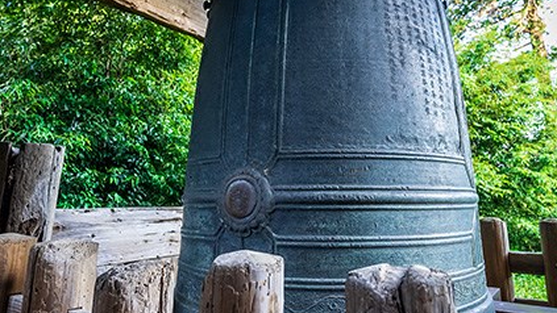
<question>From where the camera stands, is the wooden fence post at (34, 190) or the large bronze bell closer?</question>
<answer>large bronze bell</answer>
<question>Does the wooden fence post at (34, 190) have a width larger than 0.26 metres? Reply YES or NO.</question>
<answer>NO</answer>
